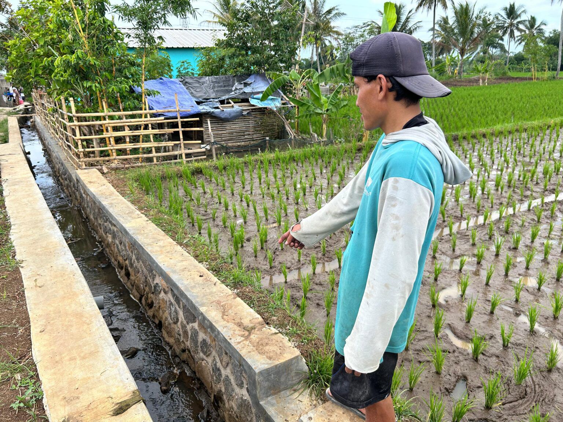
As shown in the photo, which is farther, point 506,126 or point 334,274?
point 506,126

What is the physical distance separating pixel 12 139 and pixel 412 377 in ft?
39.8

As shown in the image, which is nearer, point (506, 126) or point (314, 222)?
point (314, 222)

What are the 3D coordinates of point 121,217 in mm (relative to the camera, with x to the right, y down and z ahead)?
(-1692, 68, 4273)

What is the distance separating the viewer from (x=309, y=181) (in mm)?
5840

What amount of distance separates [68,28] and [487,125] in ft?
29.0

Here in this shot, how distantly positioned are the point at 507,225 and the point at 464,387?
242 centimetres

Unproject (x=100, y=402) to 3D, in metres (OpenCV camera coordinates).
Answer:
(-0.88, 0.93, 1.96)

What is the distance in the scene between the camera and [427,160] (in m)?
1.11

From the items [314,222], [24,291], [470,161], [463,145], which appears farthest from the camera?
[463,145]

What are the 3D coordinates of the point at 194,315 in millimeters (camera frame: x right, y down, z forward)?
(-573, 689, 2664)

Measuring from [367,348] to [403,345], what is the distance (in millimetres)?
291

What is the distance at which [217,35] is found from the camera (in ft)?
76.2

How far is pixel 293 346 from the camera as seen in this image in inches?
85.2

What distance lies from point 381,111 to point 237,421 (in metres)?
1.97

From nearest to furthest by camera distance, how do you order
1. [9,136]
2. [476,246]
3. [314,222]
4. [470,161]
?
[314,222] → [476,246] → [470,161] → [9,136]

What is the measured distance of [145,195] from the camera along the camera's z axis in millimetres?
5352

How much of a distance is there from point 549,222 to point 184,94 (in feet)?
28.4

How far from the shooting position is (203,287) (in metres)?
2.76

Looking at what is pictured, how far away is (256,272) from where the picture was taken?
340 centimetres

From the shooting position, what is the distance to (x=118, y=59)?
7.39 meters

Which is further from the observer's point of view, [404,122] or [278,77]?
[278,77]

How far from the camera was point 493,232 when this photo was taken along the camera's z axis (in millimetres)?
4188
